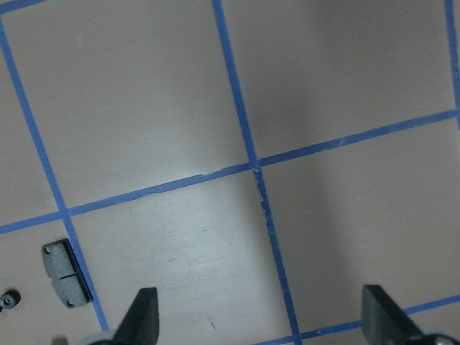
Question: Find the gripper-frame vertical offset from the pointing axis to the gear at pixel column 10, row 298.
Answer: 0.130 m down.

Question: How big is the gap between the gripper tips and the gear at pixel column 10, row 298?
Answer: Approximately 0.406 m.

